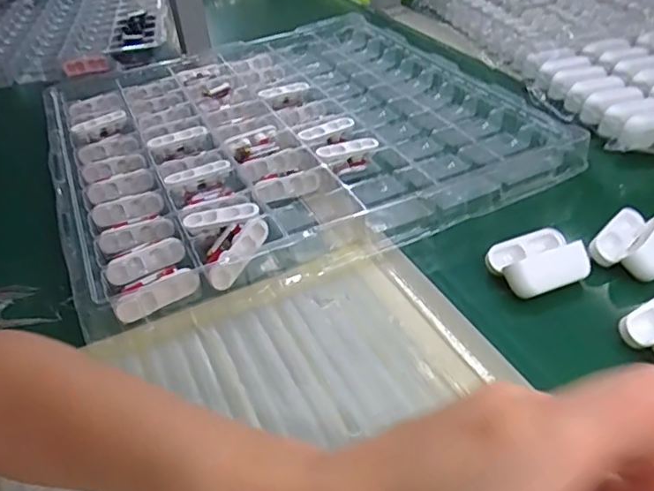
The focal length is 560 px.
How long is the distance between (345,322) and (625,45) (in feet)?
1.792

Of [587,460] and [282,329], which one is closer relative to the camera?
[587,460]

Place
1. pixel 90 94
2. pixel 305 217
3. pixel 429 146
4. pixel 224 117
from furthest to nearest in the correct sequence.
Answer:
pixel 90 94 > pixel 224 117 > pixel 429 146 > pixel 305 217

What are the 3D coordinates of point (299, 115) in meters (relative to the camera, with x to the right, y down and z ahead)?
(-0.031, -0.147, 0.630)

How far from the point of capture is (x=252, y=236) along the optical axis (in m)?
0.442

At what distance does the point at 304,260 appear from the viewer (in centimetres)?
46.2

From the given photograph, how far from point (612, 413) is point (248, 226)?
0.329m

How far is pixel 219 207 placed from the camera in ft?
1.608

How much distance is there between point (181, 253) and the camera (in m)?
0.459

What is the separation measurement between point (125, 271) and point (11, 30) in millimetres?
762

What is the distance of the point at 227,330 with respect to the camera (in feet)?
1.340

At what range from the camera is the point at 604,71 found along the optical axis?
644 millimetres

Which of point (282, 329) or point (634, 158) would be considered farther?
point (634, 158)

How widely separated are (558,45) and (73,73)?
663 millimetres

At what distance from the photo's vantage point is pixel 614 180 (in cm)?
57.1

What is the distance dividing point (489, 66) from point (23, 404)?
2.276 ft

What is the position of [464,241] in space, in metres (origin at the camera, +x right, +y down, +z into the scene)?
(0.121, -0.004, 0.495)

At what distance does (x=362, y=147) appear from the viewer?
0.545m

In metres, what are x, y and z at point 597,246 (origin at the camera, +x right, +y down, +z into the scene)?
(0.209, 0.001, 0.437)

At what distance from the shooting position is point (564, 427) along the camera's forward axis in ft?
0.458

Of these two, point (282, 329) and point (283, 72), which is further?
point (283, 72)

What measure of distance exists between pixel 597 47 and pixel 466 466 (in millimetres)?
695

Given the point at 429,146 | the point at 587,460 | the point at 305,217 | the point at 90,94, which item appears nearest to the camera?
the point at 587,460
